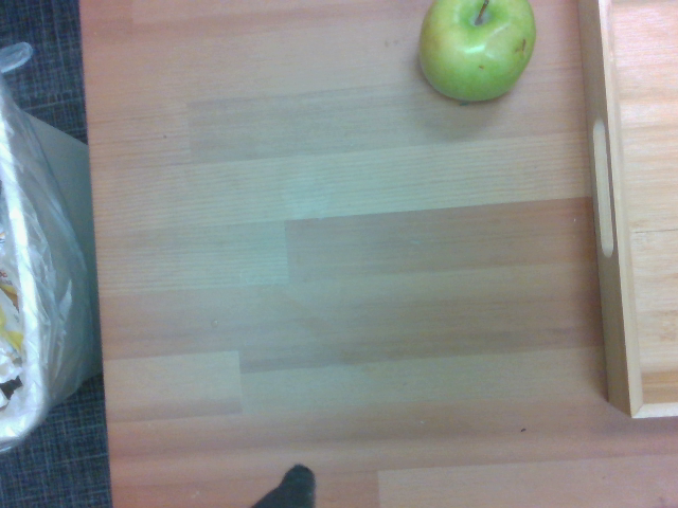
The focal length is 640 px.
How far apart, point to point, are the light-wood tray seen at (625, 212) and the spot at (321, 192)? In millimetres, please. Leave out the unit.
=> 162
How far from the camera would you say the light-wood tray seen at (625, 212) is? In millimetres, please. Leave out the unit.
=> 329
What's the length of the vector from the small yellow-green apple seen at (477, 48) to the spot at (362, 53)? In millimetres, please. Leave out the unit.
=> 74
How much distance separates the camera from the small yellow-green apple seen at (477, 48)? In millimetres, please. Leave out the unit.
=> 330
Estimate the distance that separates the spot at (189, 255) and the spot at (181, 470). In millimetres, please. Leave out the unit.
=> 123
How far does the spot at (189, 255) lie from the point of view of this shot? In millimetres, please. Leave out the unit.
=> 373
